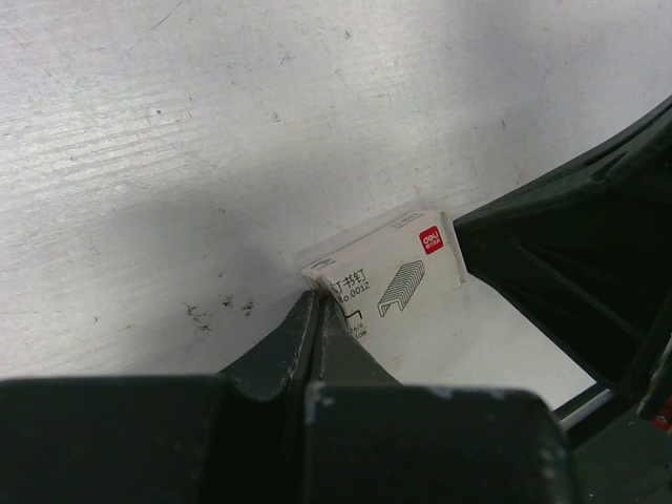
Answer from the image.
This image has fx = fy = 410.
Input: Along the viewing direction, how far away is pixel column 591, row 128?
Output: 7.7 inches.
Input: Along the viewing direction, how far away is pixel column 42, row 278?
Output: 4.7 inches.
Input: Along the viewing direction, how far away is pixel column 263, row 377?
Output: 3.0 inches.
